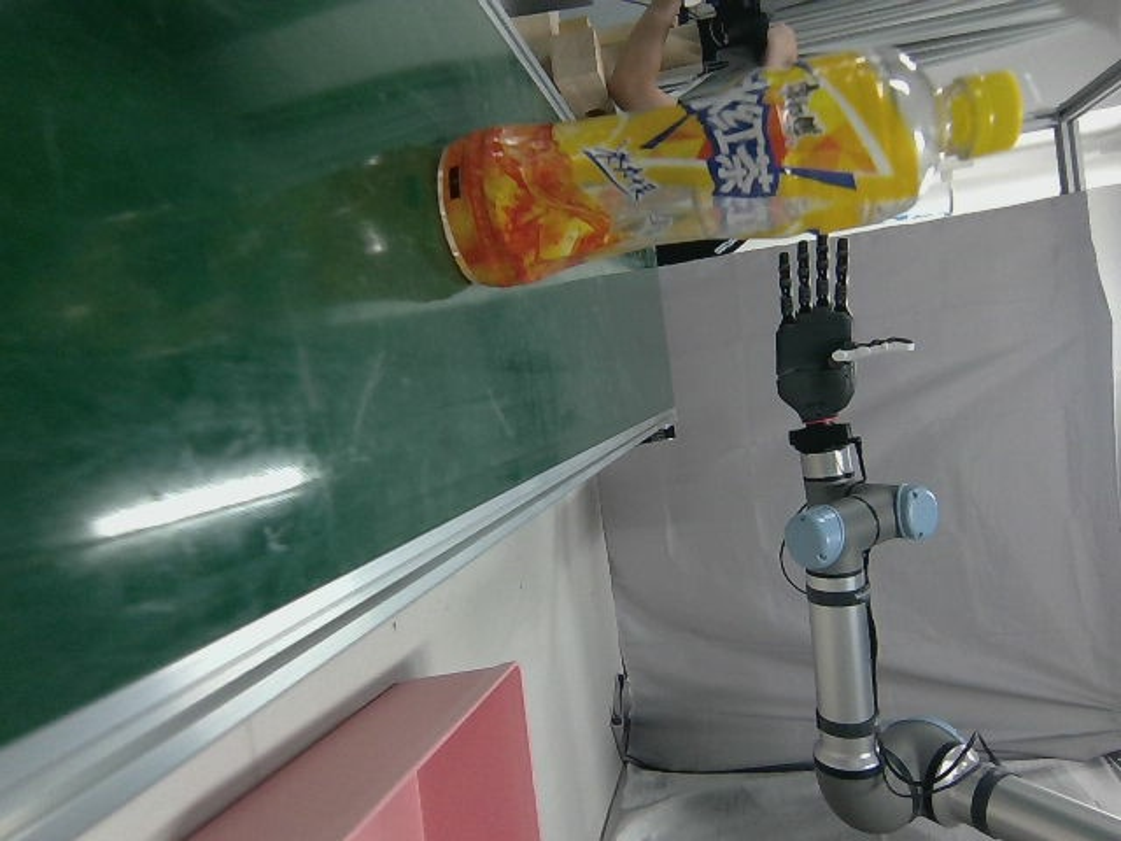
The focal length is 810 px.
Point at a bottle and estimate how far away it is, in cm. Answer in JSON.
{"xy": [701, 177], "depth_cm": 30.8}
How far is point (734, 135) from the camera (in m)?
0.299
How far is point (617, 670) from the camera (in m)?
1.579
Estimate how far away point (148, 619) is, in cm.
14.5
